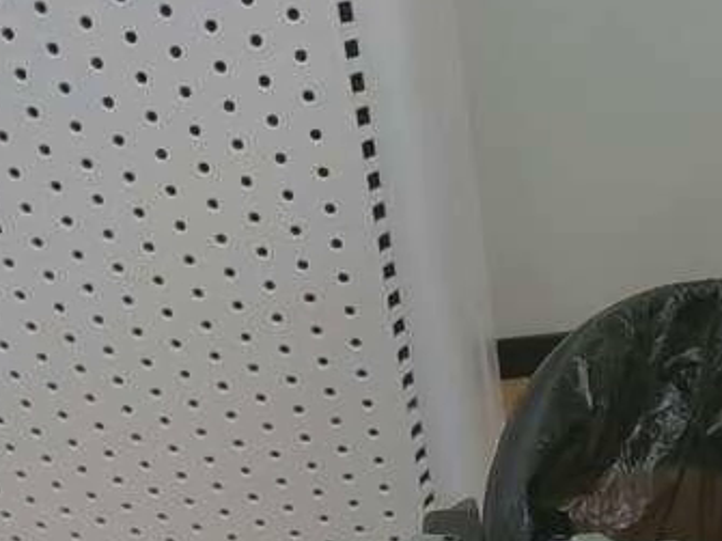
**Where along the depth axis is the spot at pixel 74,473, counting from the camera? Use a full sentence.**
The distance from the camera to the spot at pixel 74,473 comes out to 43.4 cm.

**More than 20 cm between the camera and the spot at pixel 447,113? True or false?**
True.

**How far is the spot at pixel 371,285 from me, looking through this camera? Use a full sentence.**
The spot at pixel 371,285 appears at a camera distance of 37.5 cm.

